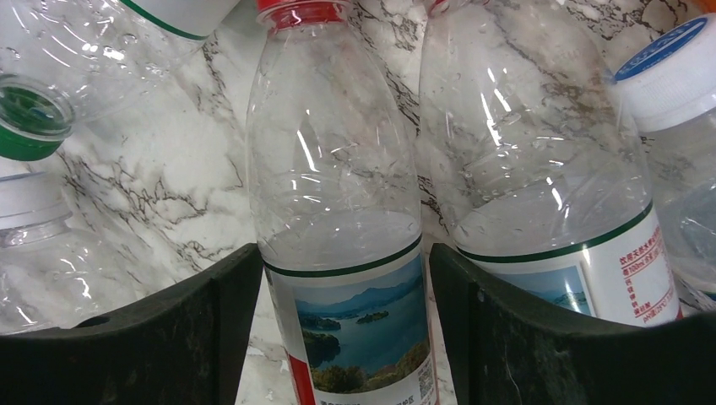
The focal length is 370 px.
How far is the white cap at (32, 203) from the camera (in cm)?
17.1
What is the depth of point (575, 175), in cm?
11.0
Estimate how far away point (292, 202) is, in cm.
12.3
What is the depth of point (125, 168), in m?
0.195
